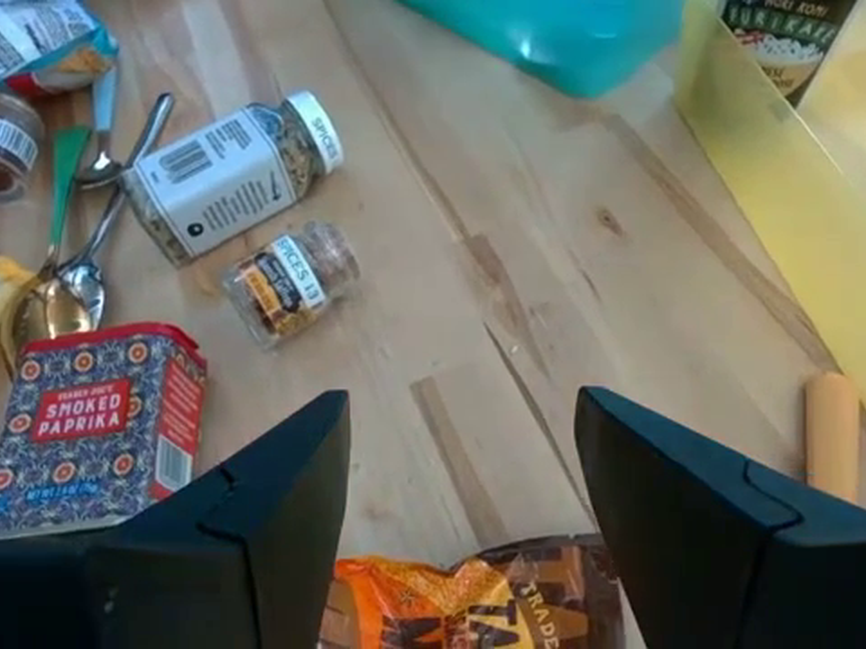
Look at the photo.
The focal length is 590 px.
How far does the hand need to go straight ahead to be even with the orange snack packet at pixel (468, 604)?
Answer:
approximately 62 millimetres
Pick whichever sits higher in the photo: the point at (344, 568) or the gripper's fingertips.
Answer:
the gripper's fingertips
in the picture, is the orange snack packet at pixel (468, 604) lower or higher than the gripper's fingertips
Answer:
lower
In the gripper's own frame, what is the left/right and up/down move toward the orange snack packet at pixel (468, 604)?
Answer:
right: 7 millimetres; down: 110 millimetres
